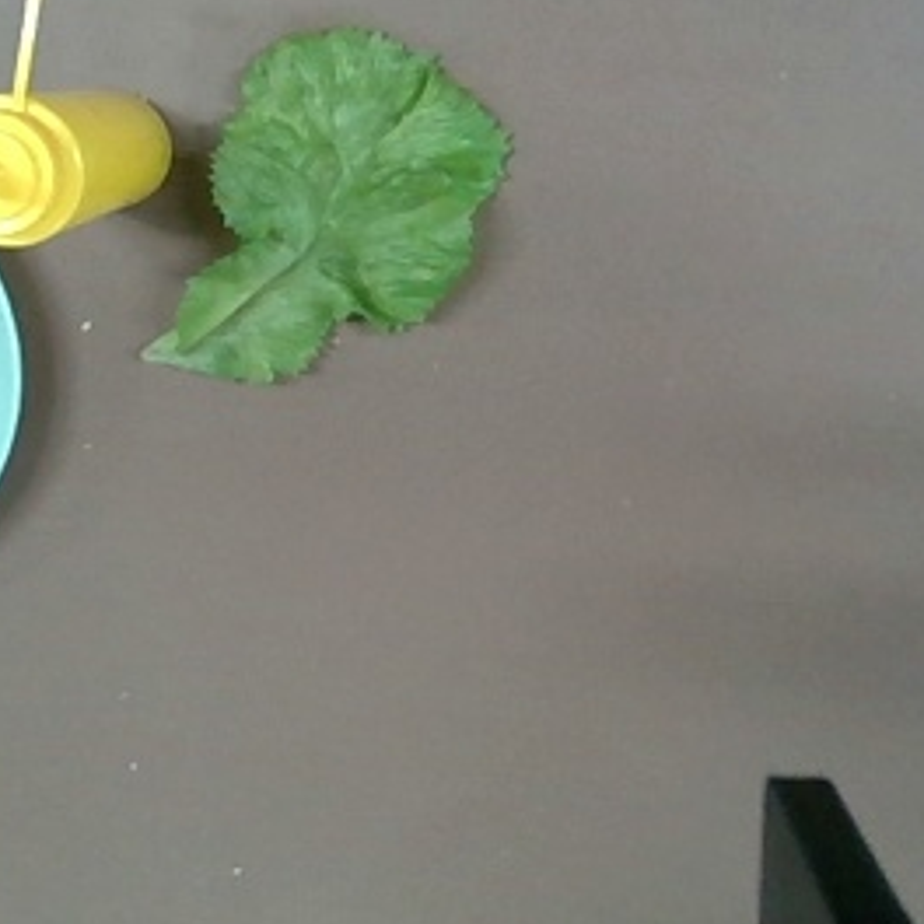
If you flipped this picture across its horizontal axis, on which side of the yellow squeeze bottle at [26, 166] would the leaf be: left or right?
right

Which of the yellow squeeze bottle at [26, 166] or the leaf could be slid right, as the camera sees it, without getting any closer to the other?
the leaf

